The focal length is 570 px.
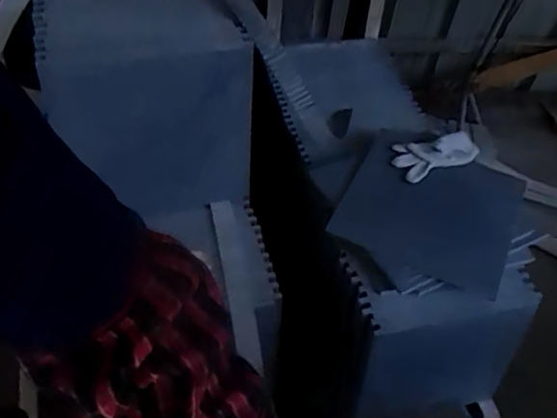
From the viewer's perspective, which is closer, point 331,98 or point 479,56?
point 331,98

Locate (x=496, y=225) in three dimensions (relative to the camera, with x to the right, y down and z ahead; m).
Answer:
(0.387, 0.030, 1.004)

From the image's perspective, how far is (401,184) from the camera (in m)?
1.079

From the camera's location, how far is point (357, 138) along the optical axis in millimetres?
1220

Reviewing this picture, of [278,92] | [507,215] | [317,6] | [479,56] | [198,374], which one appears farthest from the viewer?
[317,6]

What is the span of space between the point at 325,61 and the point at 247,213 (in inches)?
20.19

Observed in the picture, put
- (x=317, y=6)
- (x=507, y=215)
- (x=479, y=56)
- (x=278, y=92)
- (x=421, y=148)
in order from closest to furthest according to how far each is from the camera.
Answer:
(x=507, y=215), (x=421, y=148), (x=278, y=92), (x=479, y=56), (x=317, y=6)

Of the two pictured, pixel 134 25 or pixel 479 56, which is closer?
pixel 134 25

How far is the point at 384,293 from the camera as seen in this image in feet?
3.081

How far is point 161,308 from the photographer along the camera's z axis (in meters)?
0.304

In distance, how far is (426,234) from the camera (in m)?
1.061

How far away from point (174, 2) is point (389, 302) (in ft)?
2.151

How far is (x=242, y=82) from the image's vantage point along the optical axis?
35.88 inches

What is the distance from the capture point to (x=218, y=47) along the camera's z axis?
0.908 meters

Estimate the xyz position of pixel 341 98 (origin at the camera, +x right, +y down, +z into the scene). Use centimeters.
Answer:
(15.1, -26.4, 135.4)

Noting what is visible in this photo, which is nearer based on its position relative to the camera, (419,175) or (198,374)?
(198,374)

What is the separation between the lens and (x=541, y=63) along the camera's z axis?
1.767 metres

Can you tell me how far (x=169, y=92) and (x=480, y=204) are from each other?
1.929 feet

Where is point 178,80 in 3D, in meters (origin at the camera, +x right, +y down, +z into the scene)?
(-0.166, -0.214, 0.943)

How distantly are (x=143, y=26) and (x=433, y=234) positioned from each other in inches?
25.69

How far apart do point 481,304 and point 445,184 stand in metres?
0.253

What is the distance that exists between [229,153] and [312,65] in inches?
20.66

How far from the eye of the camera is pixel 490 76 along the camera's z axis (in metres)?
1.731
